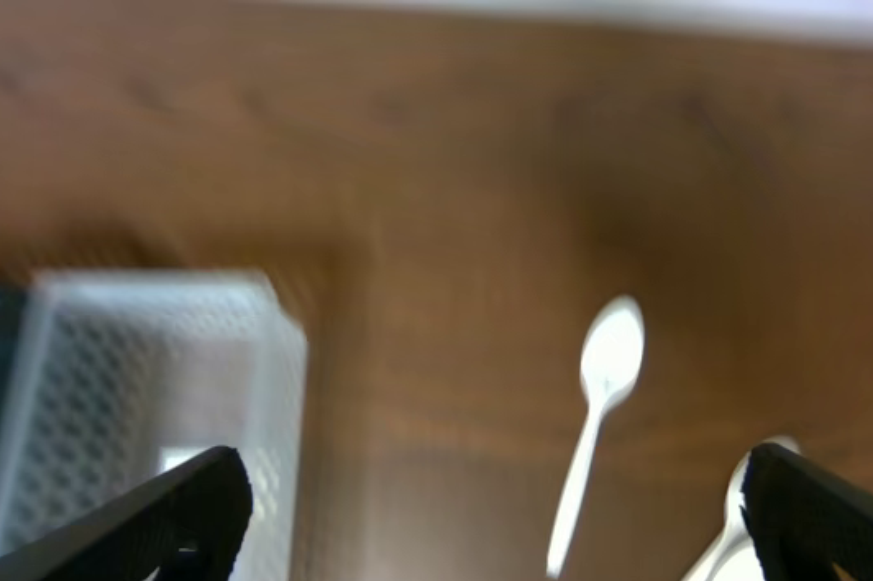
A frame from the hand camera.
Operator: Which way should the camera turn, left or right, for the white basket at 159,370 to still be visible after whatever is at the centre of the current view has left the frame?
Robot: left
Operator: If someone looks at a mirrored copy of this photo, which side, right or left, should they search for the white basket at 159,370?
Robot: right
